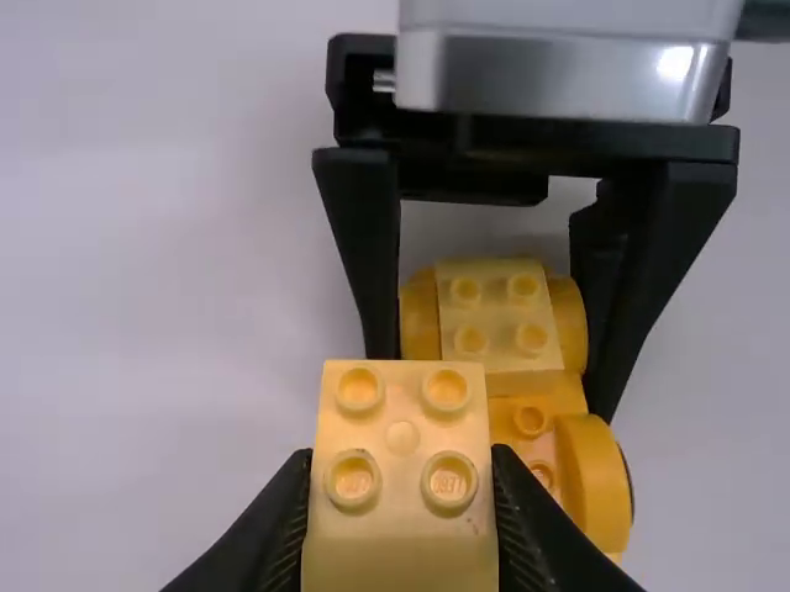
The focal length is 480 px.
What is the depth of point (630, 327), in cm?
12.8
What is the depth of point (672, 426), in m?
0.156
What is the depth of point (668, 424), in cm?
15.6
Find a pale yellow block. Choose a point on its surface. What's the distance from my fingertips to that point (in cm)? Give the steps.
Where the fingertips would meet: pixel (408, 475), depth ≈ 9.5 cm
Pale yellow block: pixel (401, 543), depth ≈ 7.6 cm
Forward = object depth - fingertip depth = 7.6 - 9.5 = -1.9 cm
Right of the fingertips ≈ -0.1 cm
Down from the fingertips ≈ 0.4 cm
Total distance = √(forward² + right² + down²) = √((-1.9)² + (-0.1)² + 0.4²) = 1.9 cm
